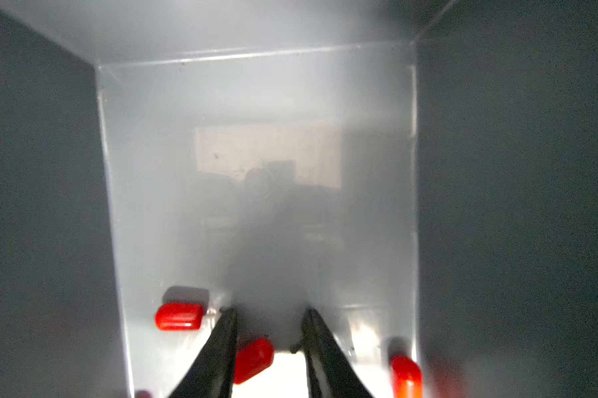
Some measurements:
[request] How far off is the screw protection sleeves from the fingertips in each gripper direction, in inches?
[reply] left by 0.3 inches, down by 0.3 inches, back by 0.4 inches
